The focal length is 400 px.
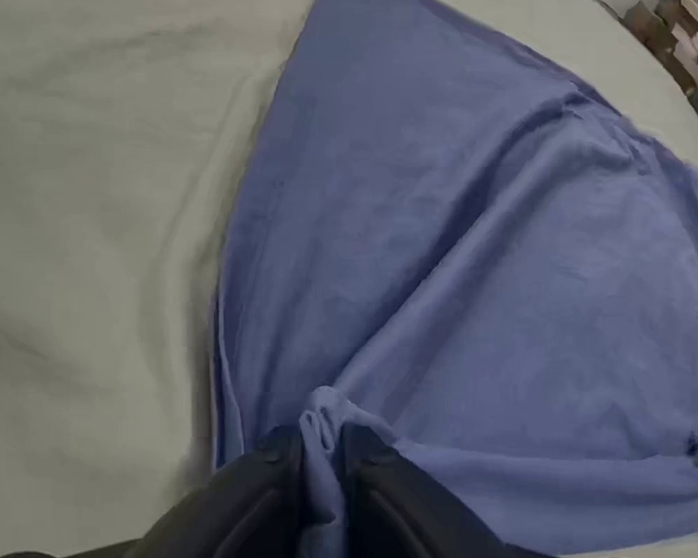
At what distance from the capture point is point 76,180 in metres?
0.141

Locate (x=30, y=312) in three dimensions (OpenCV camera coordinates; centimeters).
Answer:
(-12.0, 1.4, 11.9)

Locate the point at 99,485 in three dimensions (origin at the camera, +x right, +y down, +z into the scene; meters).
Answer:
(-0.086, 0.075, 0.111)

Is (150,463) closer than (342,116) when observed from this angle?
Yes

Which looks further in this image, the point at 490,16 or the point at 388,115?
the point at 490,16

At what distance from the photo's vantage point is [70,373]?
0.121m

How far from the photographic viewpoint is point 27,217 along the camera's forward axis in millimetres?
127

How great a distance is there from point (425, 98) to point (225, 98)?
124 mm

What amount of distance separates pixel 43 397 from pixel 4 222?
0.243 feet

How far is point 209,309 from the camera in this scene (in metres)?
0.150

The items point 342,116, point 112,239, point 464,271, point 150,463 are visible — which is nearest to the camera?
point 150,463

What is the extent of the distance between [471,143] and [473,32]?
0.518 ft

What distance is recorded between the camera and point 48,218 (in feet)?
0.432

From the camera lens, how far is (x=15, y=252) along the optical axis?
4.79 inches

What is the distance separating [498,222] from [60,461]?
223 mm

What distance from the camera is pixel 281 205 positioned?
0.170 meters

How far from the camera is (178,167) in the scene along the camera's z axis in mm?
163

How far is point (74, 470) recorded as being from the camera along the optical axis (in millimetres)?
110

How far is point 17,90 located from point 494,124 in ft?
0.928

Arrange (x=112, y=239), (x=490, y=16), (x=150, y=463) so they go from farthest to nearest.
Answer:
(x=490, y=16), (x=112, y=239), (x=150, y=463)

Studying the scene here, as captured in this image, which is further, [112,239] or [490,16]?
[490,16]

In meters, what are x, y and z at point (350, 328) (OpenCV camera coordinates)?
(0.001, 0.018, 0.148)

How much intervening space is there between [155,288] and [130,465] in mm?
68
